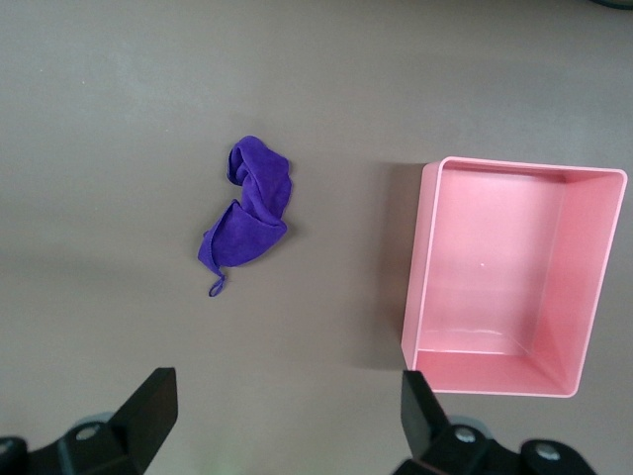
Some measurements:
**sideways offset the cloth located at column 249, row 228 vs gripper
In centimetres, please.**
About 8.1 centimetres left.

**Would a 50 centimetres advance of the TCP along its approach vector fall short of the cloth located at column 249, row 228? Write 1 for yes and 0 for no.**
0

